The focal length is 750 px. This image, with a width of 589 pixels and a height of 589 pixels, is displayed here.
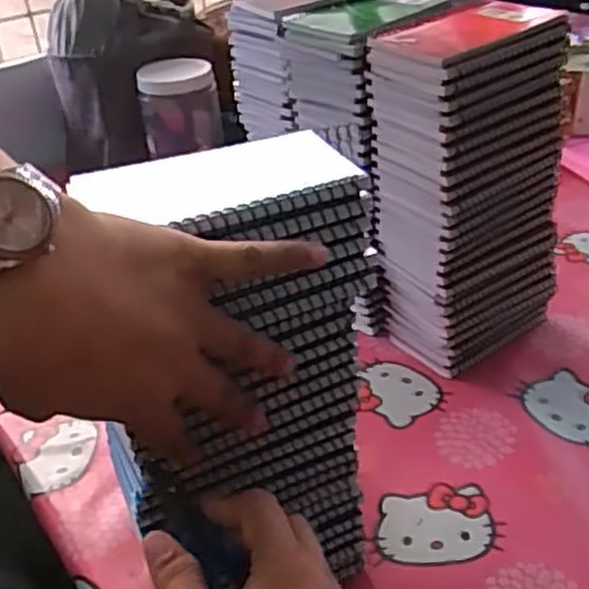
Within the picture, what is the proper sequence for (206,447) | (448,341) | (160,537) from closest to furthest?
(160,537) → (206,447) → (448,341)

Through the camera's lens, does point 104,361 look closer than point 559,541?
Yes

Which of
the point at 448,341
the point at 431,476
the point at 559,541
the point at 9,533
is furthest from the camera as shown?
the point at 9,533

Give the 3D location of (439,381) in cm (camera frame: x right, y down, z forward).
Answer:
(12.8, 7.7, 65.4)

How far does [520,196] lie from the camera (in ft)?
1.99

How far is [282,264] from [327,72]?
1.069 ft

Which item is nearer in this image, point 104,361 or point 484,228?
point 104,361

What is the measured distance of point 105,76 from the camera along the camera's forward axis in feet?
3.24

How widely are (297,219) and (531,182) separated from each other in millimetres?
325

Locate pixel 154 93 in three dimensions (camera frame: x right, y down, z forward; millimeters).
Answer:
(-177, -253, 957)

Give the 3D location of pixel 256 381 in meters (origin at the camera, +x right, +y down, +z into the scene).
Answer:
(-0.020, 0.046, 0.392)

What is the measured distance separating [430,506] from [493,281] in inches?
7.87

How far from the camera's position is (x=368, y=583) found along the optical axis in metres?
0.50

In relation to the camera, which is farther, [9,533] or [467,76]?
[9,533]

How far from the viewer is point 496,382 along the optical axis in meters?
0.65

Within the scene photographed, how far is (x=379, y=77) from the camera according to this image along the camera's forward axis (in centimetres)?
56.3

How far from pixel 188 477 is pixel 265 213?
0.15m

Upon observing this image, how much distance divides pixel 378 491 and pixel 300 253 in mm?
288

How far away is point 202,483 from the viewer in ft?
1.34

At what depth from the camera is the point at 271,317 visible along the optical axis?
376mm

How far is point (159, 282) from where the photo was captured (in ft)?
0.96

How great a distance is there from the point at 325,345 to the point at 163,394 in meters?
0.12

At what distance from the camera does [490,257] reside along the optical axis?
615 millimetres
